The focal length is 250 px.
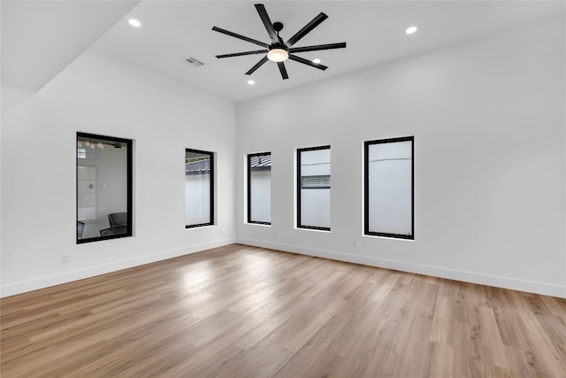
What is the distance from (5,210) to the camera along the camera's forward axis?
329 centimetres

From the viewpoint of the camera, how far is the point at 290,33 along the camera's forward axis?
12.0 ft

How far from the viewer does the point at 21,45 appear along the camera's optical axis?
2.19m

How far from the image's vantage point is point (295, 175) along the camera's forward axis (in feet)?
19.1

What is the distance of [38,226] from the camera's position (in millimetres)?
3539

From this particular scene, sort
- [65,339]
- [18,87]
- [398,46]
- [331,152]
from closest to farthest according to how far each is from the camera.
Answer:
[65,339]
[18,87]
[398,46]
[331,152]

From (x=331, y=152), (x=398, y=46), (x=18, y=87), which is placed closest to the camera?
(x=18, y=87)

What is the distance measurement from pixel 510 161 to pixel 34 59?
19.2 ft

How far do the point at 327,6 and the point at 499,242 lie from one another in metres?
4.00

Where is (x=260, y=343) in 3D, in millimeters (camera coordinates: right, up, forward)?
(-202, -1388, 2262)

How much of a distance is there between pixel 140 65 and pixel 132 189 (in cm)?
231

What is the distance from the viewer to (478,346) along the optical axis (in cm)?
225

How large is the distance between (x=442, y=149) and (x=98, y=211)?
19.3 ft

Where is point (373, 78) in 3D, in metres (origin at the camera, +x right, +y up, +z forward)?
(1.69, 2.06, 4.70)

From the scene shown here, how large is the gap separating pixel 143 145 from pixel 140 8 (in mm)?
2338

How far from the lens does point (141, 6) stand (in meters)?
3.10

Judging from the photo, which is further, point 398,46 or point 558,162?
point 398,46

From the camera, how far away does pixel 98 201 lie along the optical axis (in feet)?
14.5

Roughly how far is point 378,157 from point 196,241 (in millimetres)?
4255

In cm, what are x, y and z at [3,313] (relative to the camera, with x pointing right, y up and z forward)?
(-314, -140, 283)

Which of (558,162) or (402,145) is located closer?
(558,162)

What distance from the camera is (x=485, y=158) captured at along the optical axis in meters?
3.73

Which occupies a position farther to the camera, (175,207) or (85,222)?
(175,207)
